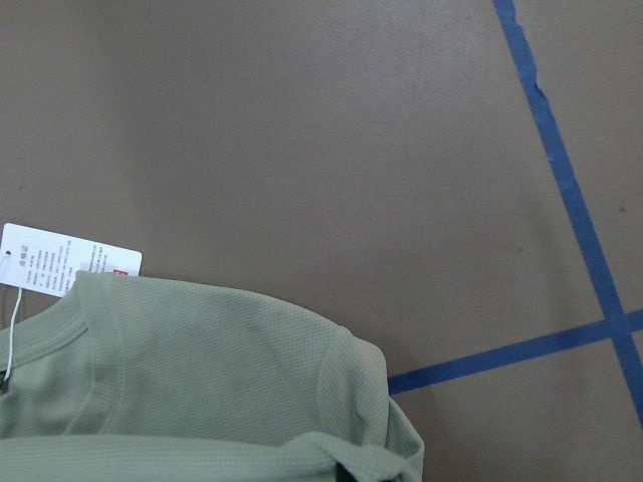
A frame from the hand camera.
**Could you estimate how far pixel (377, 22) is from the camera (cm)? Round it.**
27 centimeters

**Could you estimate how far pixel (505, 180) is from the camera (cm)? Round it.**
26 centimeters

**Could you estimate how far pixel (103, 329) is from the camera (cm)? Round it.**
29 centimeters

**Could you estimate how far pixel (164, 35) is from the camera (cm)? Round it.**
30 centimeters

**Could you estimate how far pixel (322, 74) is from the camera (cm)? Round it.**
28 centimeters

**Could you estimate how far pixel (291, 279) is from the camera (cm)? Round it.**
27 centimeters

